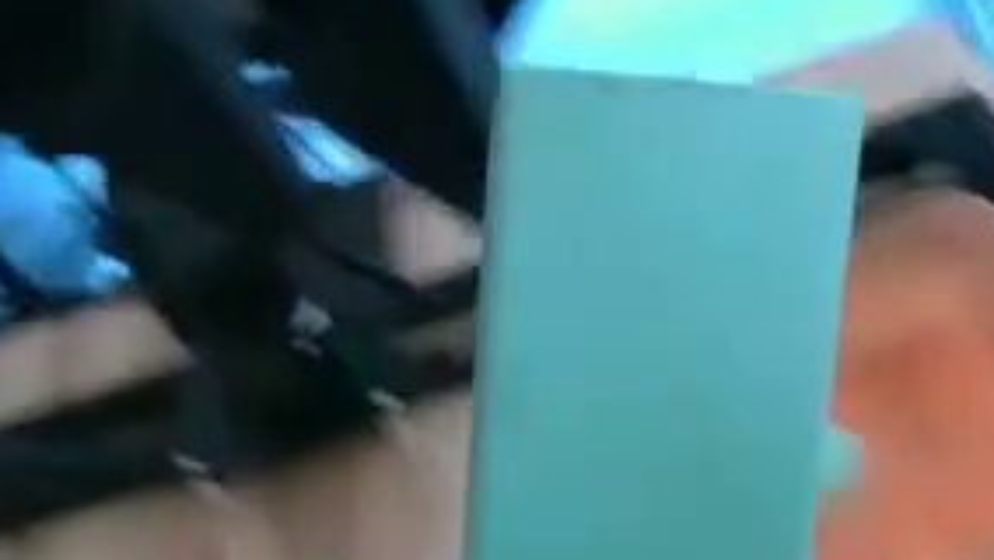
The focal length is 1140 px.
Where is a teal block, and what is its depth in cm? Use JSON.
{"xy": [670, 183], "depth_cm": 8.2}
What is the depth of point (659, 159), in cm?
8.2
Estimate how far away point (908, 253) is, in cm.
50.1
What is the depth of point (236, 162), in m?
0.14
